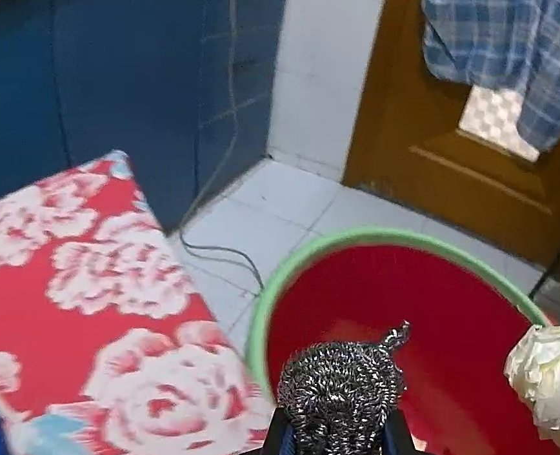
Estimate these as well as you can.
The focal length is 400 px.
measured depth of point <513, 51>: 31.4 inches
measured depth of point <317, 93>: 48.9 inches
measured depth of point <553, 175>: 37.9 inches
measured depth of point <164, 210>: 40.6 inches
measured depth of point <479, 206>: 45.4 inches
